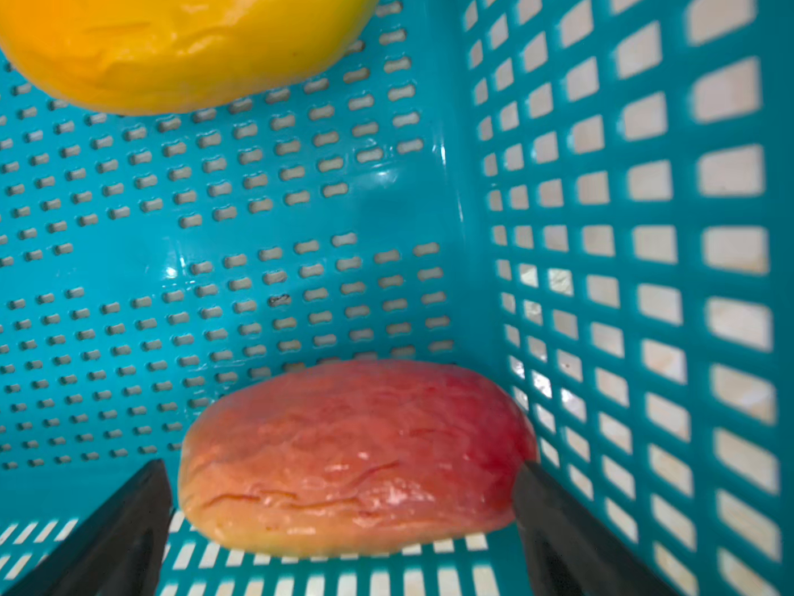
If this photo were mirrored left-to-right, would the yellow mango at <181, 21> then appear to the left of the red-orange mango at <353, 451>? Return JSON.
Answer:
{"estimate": "no"}
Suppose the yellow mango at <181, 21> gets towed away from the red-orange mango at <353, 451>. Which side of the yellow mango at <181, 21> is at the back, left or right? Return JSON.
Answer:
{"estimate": "right"}
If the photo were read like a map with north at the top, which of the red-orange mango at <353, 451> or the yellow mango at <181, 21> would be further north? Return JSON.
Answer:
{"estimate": "the yellow mango"}
